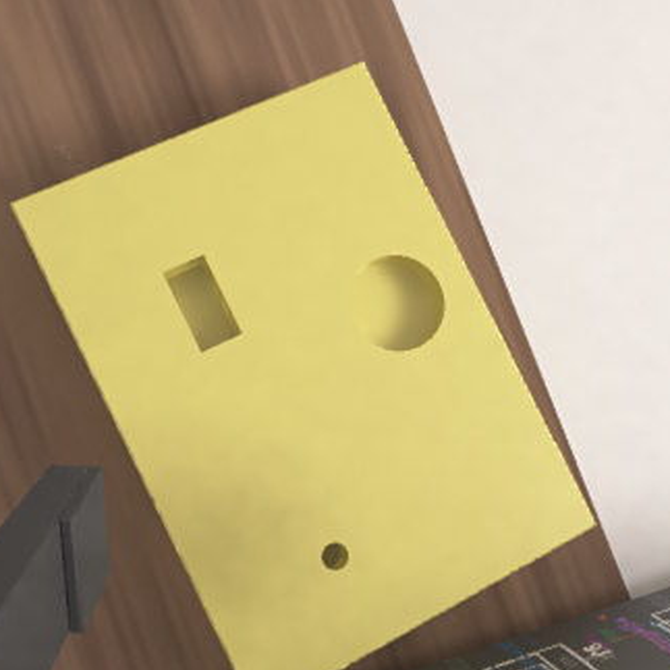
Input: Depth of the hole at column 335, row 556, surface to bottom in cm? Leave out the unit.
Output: 0.9
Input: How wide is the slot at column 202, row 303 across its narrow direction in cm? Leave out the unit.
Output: 1.0
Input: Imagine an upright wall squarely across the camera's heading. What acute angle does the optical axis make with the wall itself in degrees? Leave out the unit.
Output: 14
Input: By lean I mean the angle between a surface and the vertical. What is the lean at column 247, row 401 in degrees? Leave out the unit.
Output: 90
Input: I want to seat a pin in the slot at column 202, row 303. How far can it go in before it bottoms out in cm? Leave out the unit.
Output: 0.8
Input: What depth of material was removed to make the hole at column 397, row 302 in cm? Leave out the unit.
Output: 0.7
